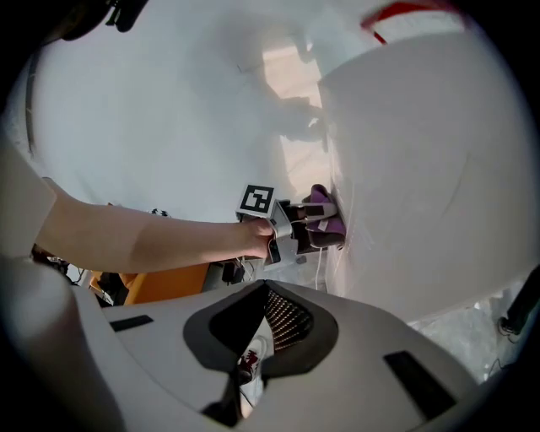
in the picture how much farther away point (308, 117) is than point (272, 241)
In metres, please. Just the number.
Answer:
0.09
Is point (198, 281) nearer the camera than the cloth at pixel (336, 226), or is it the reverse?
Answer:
cloth at pixel (336, 226)
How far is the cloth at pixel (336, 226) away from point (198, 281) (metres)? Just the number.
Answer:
0.88
